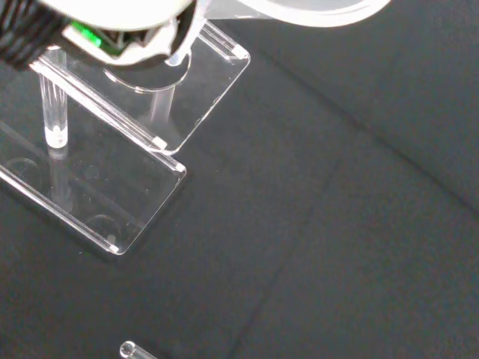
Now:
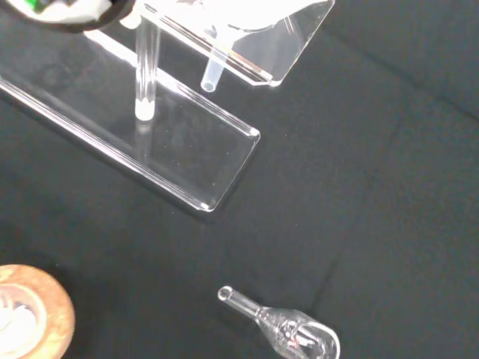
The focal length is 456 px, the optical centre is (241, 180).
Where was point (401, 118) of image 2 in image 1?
[339, 159]
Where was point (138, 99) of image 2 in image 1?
[47, 127]
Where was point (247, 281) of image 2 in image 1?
[155, 334]
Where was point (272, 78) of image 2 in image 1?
[166, 147]
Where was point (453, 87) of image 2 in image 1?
[395, 129]
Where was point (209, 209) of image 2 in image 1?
[119, 252]
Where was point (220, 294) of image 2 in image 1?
[122, 350]
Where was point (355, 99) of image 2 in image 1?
[293, 136]
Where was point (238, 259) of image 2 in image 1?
[148, 309]
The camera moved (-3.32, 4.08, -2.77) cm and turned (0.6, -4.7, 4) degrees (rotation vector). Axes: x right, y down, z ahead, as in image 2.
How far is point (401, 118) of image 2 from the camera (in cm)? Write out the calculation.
In image 1: (339, 159)
Lens distortion: small
With the camera's turn undone = (339, 159) rotated by (-0.6, 4.7, -4) degrees = (377, 155)
Shift in y = 155 - 118 = 37 px
Pixels from centre = 155 - 180 = -25 px
Depth = (focal length * move down - pixels from centre * move ahead) / shift = (456 * 4.08 - (-25) * (-2.77)) / 37 = (1860.48 - 69.25) / 37 = 1791.23 / 37 = 48.4 cm
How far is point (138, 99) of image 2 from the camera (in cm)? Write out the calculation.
In image 1: (47, 127)
Lens distortion: small
With the camera's turn undone = (47, 127) rotated by (-0.6, 4.7, -4) degrees = (87, 145)
Shift in x = 87 - 138 = -51 px
Pixels from centre = 87 - 241 = -154 px
Depth = (focal length * move right - pixels from centre * move ahead) / shift = (456 * (-3.32) - (-154) * (-2.77)) / (-51) = (-1513.92 - 426.58) / (-51) = -1940.5 / (-51) = 38.0 cm
